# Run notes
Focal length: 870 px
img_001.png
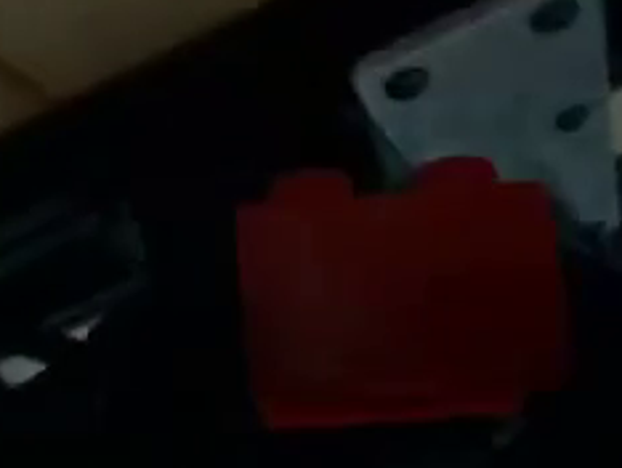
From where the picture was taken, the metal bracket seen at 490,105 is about 19.2 cm away.
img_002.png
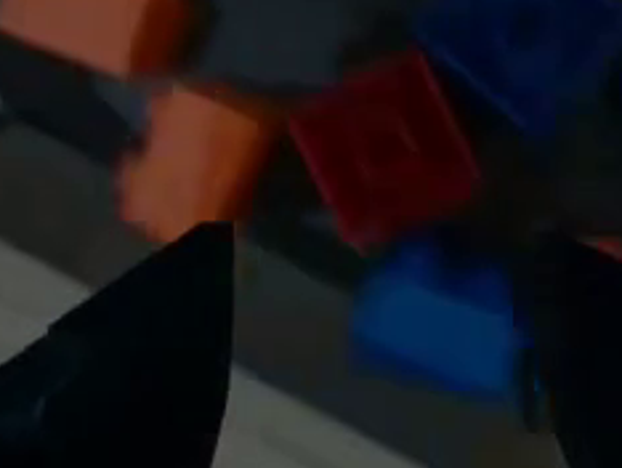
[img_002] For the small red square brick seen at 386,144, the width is 3.2 cm.
